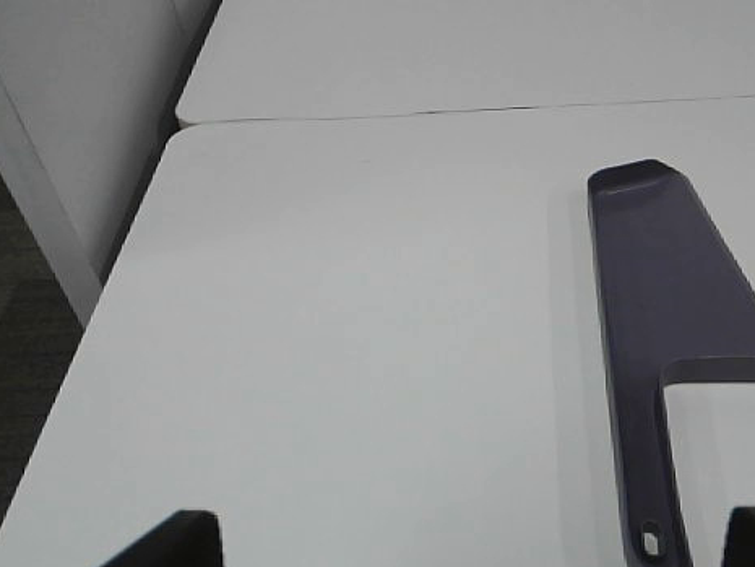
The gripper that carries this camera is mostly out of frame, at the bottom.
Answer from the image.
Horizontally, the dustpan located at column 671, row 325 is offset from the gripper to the right.
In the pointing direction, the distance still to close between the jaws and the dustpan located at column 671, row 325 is 38.1cm.
